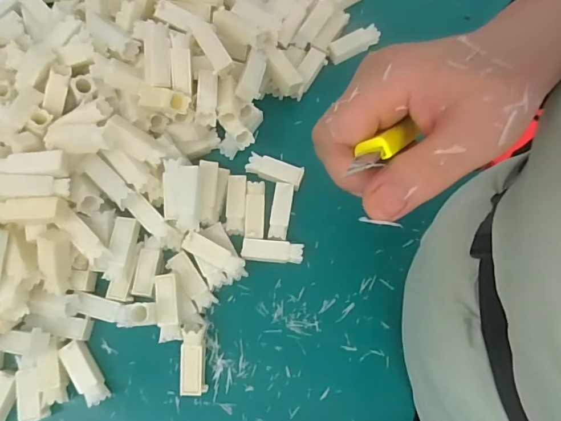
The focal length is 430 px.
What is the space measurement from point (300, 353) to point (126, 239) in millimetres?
204

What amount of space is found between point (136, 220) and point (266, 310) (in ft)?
0.517

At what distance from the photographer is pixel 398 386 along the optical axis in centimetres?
42.0

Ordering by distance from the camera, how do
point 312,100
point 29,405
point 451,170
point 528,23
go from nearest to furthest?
1. point 451,170
2. point 528,23
3. point 29,405
4. point 312,100

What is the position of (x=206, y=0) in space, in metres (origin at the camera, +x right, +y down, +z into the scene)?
(-0.082, -0.230, 0.478)

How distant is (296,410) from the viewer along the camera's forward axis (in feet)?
1.359

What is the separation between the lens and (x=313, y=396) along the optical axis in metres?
0.418

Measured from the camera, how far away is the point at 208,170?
1.441 feet

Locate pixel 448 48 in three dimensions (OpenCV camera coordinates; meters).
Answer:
(0.068, -0.065, 0.176)

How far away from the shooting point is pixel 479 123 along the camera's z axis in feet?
0.559

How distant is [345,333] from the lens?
1.429ft

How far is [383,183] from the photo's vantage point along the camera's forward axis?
16.9 centimetres

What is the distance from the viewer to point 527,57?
17.7 centimetres

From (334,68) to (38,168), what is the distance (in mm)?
335

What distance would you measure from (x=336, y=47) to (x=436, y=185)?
0.386 metres

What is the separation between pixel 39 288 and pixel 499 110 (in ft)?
1.337

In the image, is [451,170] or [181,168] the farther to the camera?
[181,168]

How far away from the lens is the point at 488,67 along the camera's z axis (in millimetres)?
171

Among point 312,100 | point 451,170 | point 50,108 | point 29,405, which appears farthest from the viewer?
point 312,100

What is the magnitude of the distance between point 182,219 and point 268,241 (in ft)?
0.290

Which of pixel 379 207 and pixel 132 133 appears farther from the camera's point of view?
pixel 132 133

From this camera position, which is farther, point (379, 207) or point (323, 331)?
point (323, 331)

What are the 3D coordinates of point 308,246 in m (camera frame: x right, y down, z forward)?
(0.029, 0.037, 0.456)
